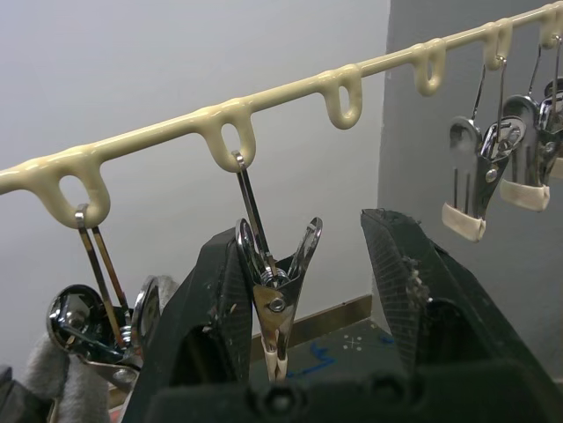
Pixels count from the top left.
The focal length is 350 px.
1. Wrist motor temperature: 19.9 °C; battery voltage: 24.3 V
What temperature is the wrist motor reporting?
The wrist motor is reporting 19.9 °C.
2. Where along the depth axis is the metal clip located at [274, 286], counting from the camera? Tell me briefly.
Close to 0.10 m.
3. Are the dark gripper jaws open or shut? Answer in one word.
Open
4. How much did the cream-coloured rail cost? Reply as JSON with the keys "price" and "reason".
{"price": null, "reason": "The photo doesn't show what the rail cost."}
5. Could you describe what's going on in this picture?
A cream-coloured rail with loops slants across the view in front of pale and grey walls, with shiny metal clips hanging from some of its loops. Two dark gripper jaws reach in from the bottom, with one of the clips near the left jaw. Some grey, fuzzy material can be seen at the lower left.
